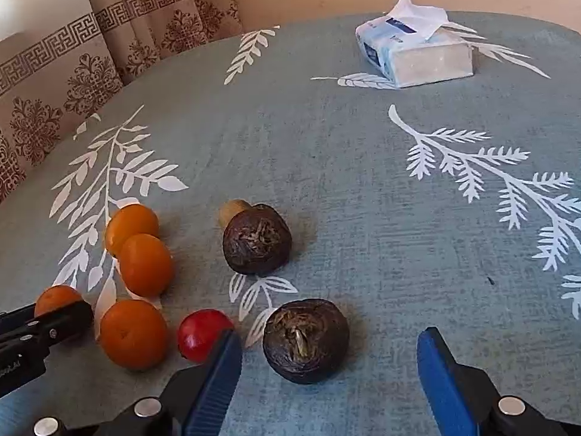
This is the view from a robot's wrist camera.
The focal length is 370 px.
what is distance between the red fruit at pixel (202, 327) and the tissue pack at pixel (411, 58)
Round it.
0.31 m

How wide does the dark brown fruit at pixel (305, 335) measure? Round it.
0.04 m

